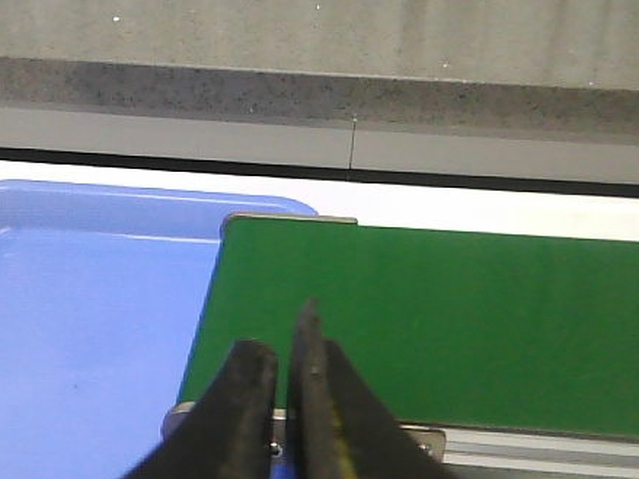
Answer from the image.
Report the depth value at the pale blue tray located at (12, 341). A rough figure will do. 0.42 m.
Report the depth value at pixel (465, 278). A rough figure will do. 0.38 m.
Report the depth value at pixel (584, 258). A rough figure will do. 0.40 m.
